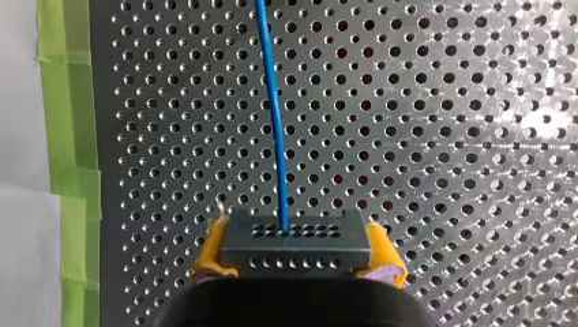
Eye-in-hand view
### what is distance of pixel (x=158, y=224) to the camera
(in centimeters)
Its depth is about 36.8 centimeters.

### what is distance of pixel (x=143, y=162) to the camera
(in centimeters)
Pixel (x=143, y=162) sits about 36.4 centimeters away.

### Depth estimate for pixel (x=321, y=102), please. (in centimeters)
I'd say 32.8 centimeters.

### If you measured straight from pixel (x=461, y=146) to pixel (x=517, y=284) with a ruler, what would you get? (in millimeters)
118 millimeters or so.

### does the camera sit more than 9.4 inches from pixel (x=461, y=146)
yes

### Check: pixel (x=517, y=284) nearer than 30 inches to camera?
yes

